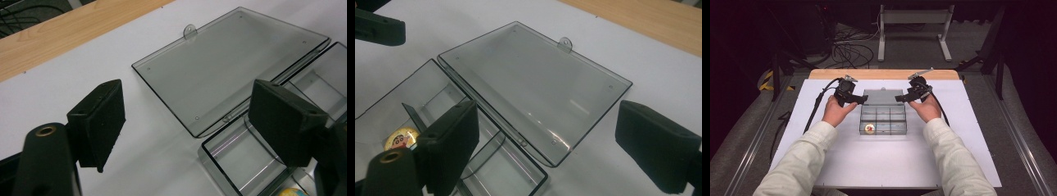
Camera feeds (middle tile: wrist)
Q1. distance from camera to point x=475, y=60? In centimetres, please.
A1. About 25.1 cm from the camera.

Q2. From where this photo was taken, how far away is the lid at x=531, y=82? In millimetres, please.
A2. Its depth is about 216 mm.

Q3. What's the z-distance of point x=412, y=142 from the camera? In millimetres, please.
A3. 195 mm or so.

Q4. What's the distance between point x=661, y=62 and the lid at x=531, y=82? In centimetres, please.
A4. About 14.6 cm, straight-line.

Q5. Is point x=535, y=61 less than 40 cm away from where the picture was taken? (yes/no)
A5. Yes

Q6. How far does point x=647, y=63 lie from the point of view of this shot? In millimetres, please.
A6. Roughly 197 mm.

